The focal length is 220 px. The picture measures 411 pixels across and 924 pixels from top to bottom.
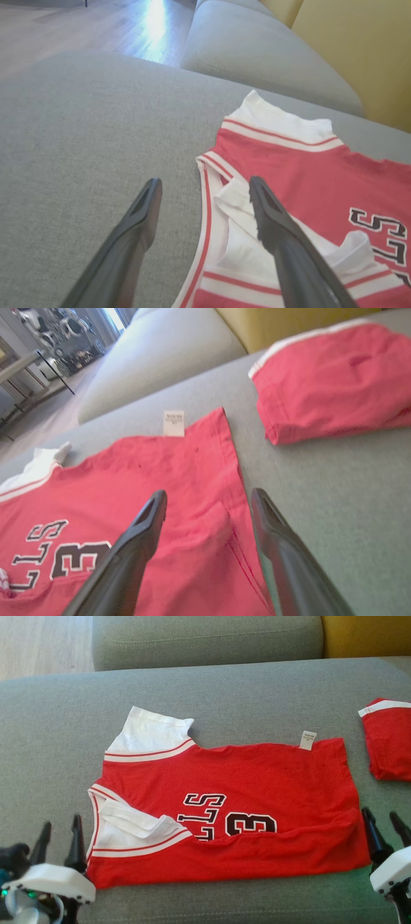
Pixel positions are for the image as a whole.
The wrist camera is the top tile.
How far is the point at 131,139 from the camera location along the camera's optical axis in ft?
0.747

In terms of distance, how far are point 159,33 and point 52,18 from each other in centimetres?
73.2

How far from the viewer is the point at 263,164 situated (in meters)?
0.238

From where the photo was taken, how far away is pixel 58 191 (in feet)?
0.560

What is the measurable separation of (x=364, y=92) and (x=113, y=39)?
1410 millimetres

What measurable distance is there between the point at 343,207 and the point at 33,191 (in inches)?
11.07

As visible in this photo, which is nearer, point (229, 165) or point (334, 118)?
point (229, 165)

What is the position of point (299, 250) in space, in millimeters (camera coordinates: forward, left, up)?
(67, -29, -30)

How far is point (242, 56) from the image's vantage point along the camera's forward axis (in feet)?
2.037

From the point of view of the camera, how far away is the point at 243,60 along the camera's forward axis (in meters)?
0.608

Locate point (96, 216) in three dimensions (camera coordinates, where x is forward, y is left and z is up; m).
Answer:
(0.162, 0.082, -0.047)

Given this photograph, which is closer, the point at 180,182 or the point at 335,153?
the point at 180,182

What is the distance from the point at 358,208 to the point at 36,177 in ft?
0.995

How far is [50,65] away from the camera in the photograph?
324 mm

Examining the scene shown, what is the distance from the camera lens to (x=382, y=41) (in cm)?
70.8

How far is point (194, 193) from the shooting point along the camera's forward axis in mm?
196

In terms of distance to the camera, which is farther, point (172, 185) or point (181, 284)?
point (172, 185)
